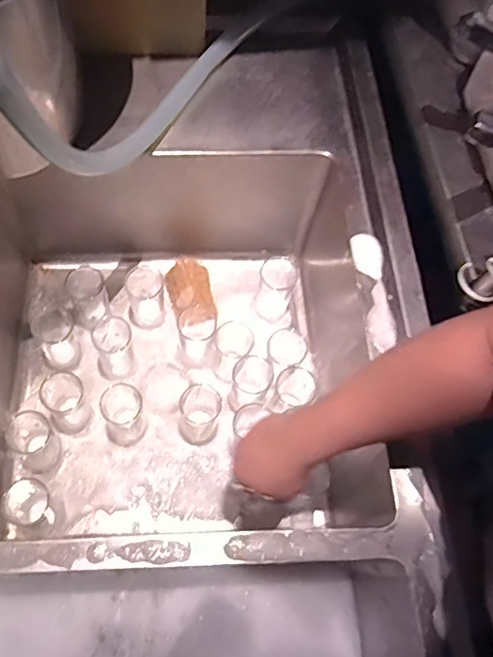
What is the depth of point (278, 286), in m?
0.891
